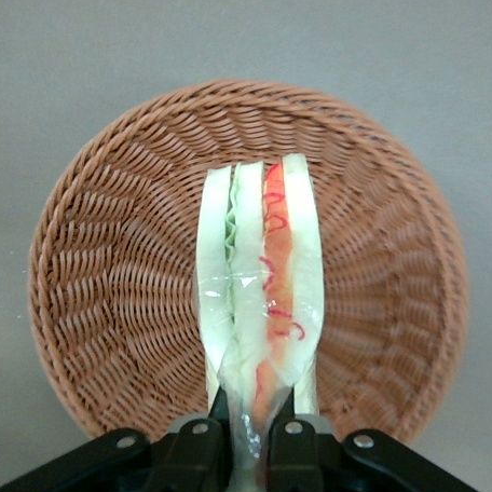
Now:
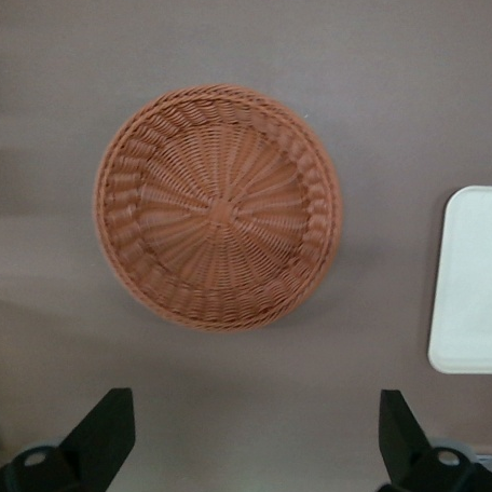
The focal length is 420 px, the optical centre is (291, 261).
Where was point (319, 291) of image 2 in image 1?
hidden
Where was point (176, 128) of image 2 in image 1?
[216, 144]
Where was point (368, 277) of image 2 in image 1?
[446, 455]
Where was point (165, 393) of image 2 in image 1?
out of view
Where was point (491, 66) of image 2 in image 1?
out of view
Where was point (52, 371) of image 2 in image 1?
out of view
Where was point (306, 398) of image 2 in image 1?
out of view
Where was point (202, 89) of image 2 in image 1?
[283, 91]
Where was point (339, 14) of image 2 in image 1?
out of view
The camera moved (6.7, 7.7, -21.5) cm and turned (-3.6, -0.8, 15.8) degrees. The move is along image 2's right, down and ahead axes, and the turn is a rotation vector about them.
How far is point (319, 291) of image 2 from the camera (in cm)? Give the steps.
Same point in image 1: hidden, so can't triangulate
Estimated depth: about 57.6 cm
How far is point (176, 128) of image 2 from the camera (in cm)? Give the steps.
Same point in image 1: (216, 144)
Lens distortion: small
Corrected for the turn = (216, 144) rotated by (3.6, 0.8, -15.8) degrees = (188, 140)
Shift in x = 188 - 176 = 12 px
Pixels from centre = 188 - 291 = -103 px
Depth = (focal length * move right - pixels from centre * move ahead) / shift = (420 * 6.7 - (-103) * (-21.5)) / 12 = (2814 - 2214.5) / 12 = 599.5 / 12 = 50.0 cm
